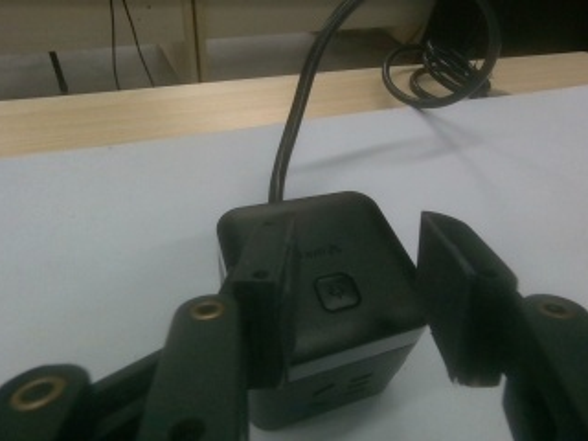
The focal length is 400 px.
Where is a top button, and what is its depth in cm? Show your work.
Location: (340, 293)
Endpoints: (318, 298), (355, 286)
Span in the image = sqrt((355 - 318)^2 + (298 - 286)^2) = 39 px
Physical span ≈ 1.2 cm
Depth = focal length * physical span / span in the image = 400 * 1.2 / 39 = 12.3 cm
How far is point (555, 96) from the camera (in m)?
0.368
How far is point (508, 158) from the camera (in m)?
0.286
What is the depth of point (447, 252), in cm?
8.5
